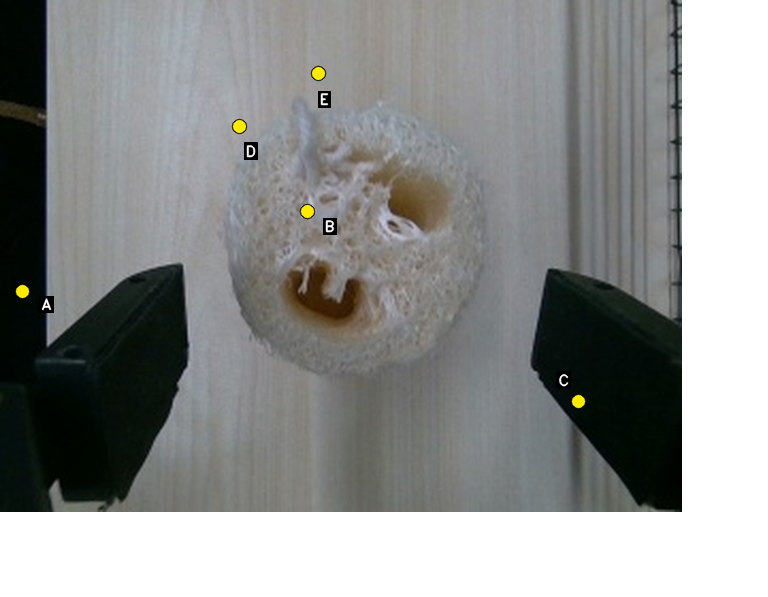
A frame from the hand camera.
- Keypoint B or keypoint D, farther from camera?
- keypoint D
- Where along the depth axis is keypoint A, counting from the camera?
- 268 mm
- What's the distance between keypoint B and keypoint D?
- 99 mm
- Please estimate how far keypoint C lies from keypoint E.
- 147 mm
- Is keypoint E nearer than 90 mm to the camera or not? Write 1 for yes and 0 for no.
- 0
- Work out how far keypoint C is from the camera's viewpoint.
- 86 mm
